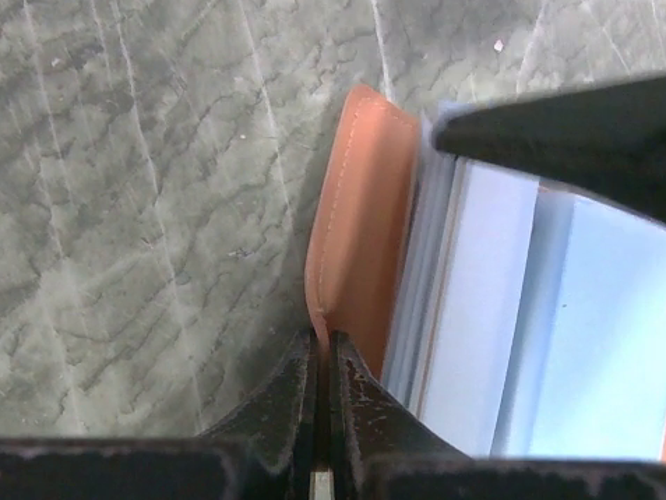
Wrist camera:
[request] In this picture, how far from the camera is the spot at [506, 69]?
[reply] 19.1 cm.
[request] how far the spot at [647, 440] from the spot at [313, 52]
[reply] 17.4 cm.
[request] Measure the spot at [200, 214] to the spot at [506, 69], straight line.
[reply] 11.9 cm.
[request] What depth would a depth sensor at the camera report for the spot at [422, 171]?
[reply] 16.4 cm.
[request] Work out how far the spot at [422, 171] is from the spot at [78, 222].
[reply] 9.5 cm.
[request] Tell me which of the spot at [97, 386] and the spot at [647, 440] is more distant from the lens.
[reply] The spot at [647, 440].
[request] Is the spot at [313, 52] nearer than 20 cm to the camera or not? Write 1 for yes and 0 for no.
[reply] 1
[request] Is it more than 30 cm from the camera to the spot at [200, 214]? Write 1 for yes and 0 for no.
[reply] 0
